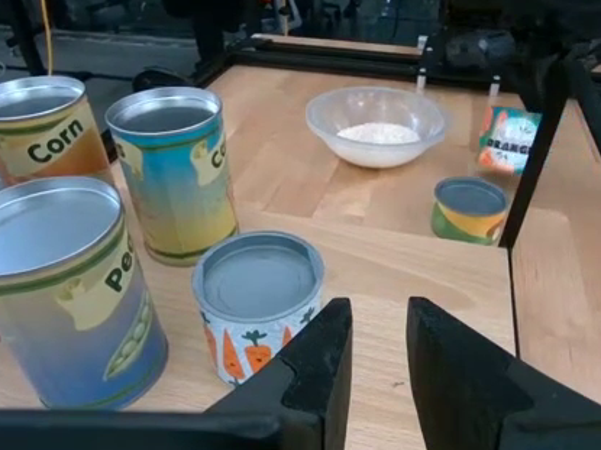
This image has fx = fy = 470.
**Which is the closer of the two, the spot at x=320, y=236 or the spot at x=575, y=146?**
the spot at x=320, y=236

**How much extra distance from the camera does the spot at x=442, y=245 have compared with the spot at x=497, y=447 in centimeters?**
27 cm

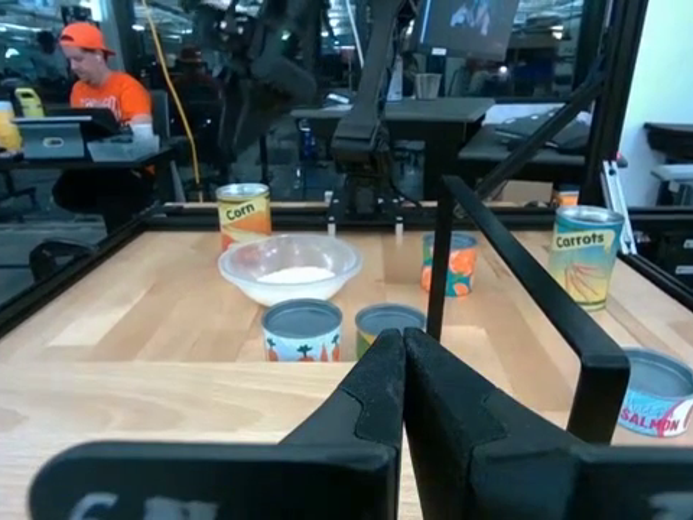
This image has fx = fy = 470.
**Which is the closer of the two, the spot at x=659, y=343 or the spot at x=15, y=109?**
the spot at x=659, y=343

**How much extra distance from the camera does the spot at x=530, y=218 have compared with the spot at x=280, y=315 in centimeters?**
37 cm

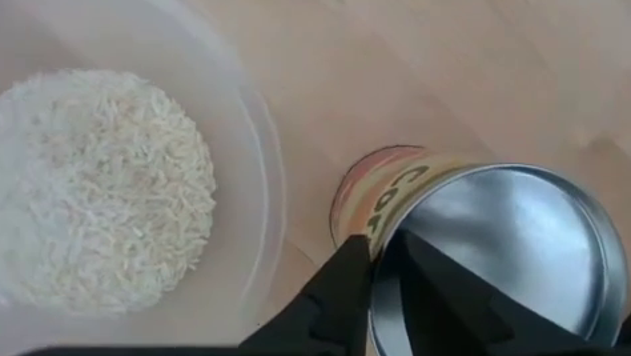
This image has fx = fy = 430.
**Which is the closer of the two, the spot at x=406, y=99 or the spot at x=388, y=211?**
the spot at x=388, y=211

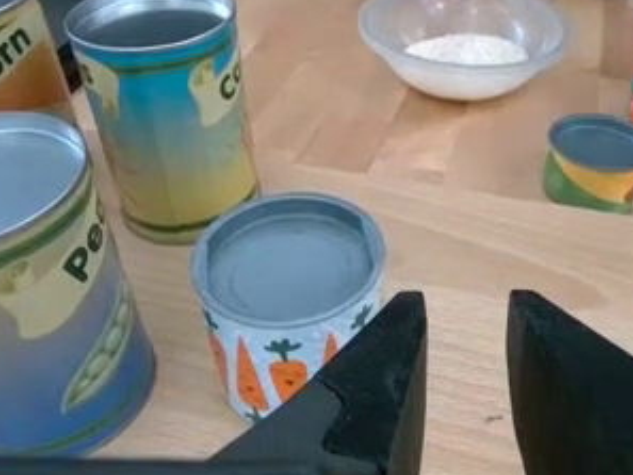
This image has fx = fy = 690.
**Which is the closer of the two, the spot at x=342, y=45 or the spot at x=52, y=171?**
the spot at x=52, y=171

